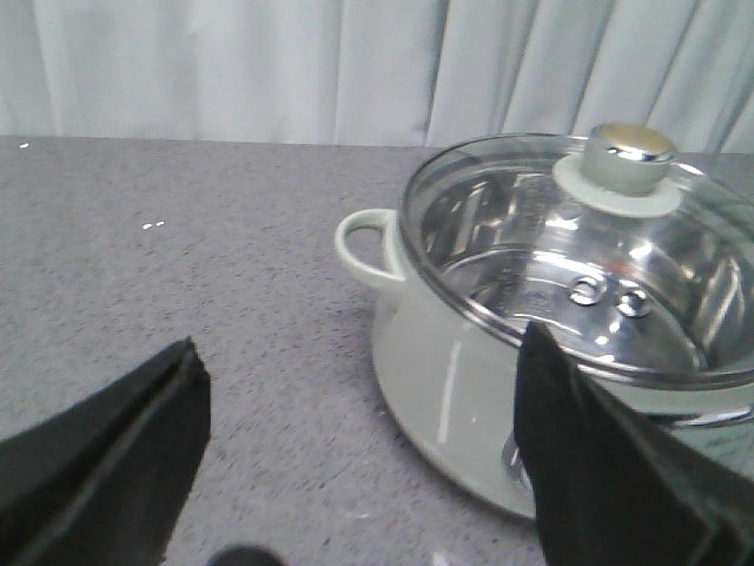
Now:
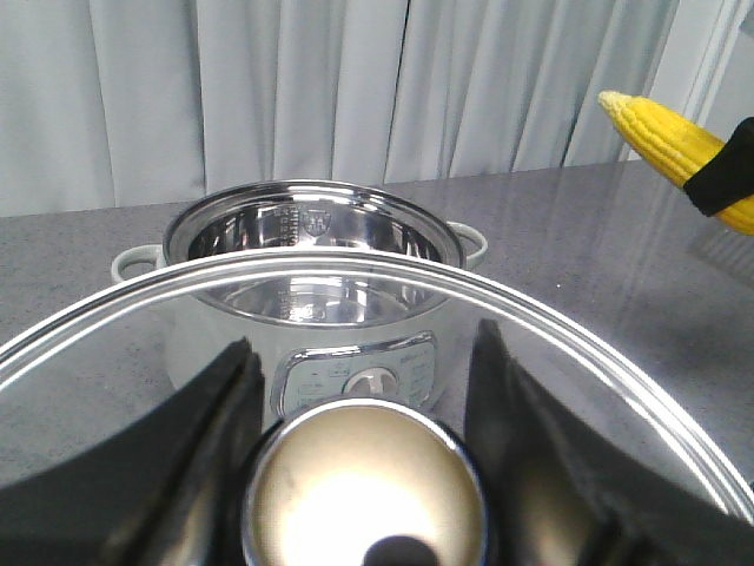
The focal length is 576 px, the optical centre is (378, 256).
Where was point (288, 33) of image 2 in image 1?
out of view
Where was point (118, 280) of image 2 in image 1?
[342, 250]
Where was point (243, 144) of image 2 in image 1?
[478, 87]
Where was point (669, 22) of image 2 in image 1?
out of view
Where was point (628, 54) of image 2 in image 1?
out of view
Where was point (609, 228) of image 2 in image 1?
out of view
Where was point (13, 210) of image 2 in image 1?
[237, 135]
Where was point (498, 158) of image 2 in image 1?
out of view
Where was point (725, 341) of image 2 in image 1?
out of view
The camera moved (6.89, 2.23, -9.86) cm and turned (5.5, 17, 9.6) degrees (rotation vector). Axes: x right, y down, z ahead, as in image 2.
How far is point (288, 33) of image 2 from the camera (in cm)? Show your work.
In image 1: out of view, so can't triangulate
Estimated depth ≈ 74.2 cm
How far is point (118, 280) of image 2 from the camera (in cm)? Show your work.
In image 1: (342, 250)
Lens distortion: small
Without the rotation = (342, 250) rotated by (-5.5, -17, -9.6) degrees = (166, 329)
Disparity in y = 329 − 280 = 49 px
Pixels from centre = 329 − 256 = 73 px
Depth = (focal length × move down − pixels from centre × move ahead) / disparity = (576 × 2.23 − 73 × (-9.86)) / 49 = (1284.48 − (-719.78)) / 49 = 2004.26 / 49 = 40.9 cm
